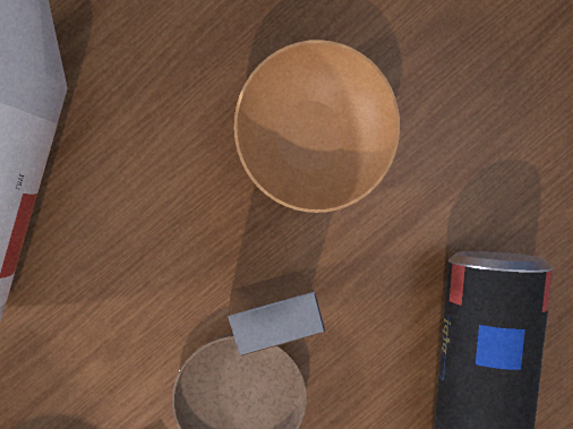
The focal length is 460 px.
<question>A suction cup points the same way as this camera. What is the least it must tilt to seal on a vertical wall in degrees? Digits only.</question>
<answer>84</answer>
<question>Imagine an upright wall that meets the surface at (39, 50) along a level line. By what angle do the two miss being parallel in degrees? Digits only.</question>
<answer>25</answer>
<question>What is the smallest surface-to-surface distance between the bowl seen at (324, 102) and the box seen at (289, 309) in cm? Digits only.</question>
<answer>4</answer>
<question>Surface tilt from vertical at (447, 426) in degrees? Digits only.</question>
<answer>17</answer>
